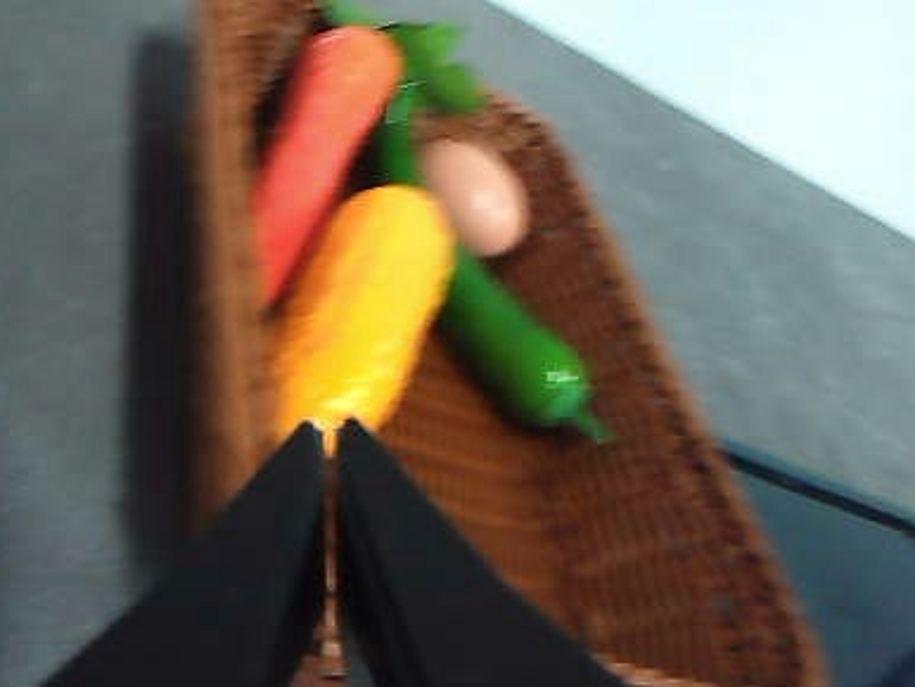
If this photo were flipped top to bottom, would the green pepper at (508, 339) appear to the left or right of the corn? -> right
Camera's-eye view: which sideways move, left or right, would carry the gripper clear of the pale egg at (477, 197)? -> left
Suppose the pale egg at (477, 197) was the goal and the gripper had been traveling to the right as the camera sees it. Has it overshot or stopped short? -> stopped short
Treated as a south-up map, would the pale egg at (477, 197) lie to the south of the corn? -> yes
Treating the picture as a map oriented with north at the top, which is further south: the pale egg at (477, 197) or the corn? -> the corn
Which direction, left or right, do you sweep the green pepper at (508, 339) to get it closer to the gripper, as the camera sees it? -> left
